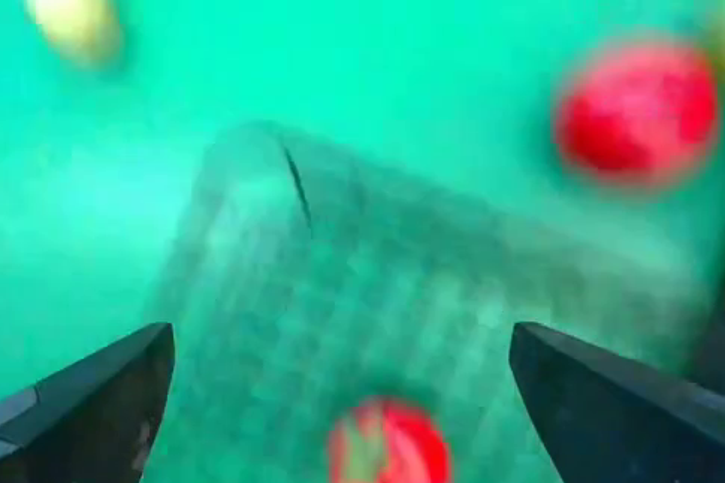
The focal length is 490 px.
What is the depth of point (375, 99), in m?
0.30
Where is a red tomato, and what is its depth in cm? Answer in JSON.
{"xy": [637, 114], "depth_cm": 24.6}
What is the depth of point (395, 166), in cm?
30.7
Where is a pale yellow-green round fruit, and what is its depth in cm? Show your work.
Position in the image: (79, 27)
Endpoints: (44, 32), (120, 32)
Size in the image = 120 - 44 = 76 px
Physical size ≈ 4.4 cm
Distance = focal length × physical size / size in the image = 490 × 4.4 / 76 = 28.4 cm
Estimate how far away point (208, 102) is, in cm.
31.6
